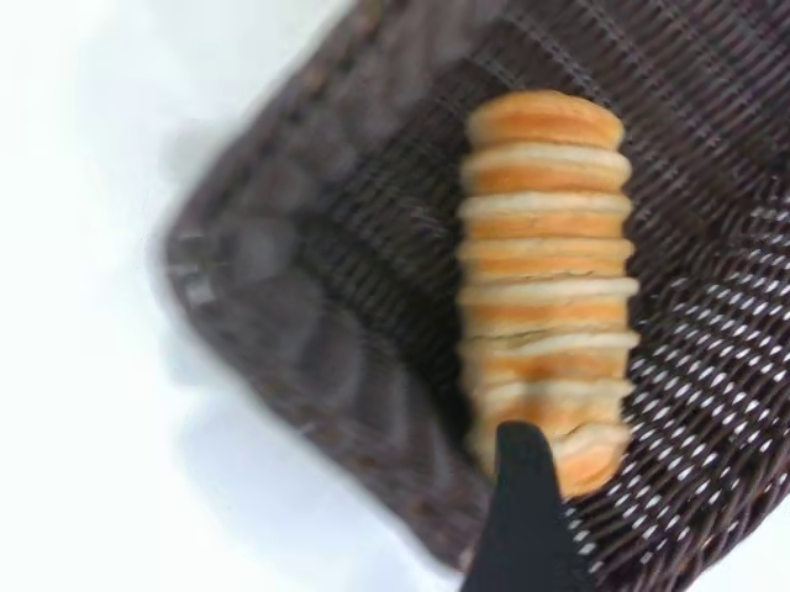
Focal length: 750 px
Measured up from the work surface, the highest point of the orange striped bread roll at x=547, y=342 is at 86mm.
